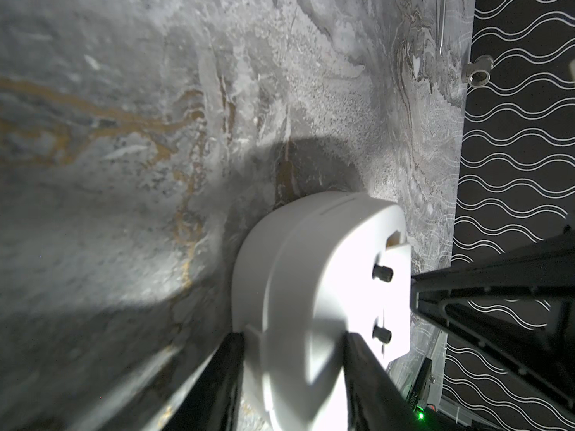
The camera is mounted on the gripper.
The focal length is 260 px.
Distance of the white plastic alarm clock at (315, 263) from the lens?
Roughly 8.2 centimeters.
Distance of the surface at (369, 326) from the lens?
Roughly 10.8 centimeters.
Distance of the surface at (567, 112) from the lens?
Roughly 40.4 centimeters.
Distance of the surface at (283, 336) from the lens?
Roughly 8.2 centimeters.
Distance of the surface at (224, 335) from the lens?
Roughly 9.8 centimeters.
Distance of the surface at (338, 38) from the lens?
Roughly 12.3 centimeters.
